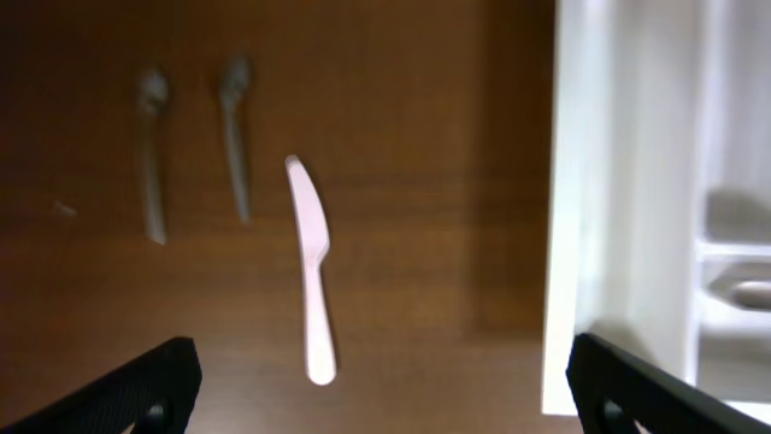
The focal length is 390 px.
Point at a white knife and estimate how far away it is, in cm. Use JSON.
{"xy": [309, 212], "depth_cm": 30.8}
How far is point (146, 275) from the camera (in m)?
0.317
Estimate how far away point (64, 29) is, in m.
0.320
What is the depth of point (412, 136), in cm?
30.6
